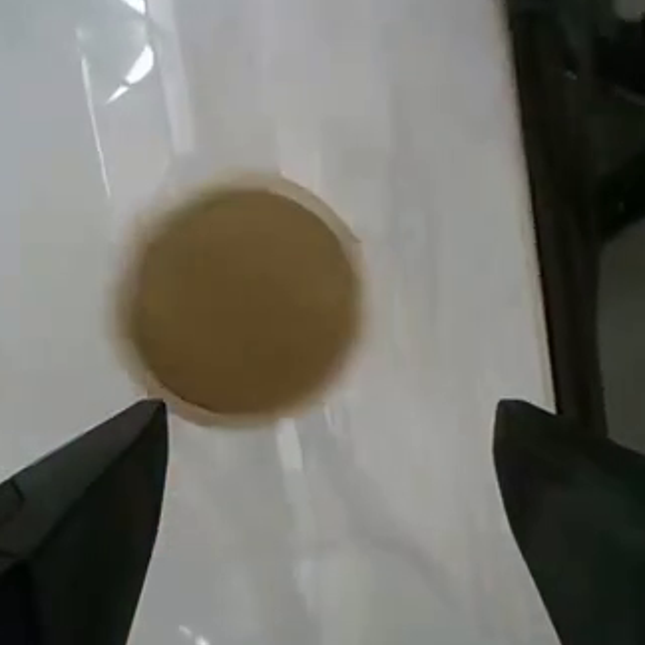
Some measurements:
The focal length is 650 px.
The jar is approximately 56 mm in width.
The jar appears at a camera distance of 147 mm.
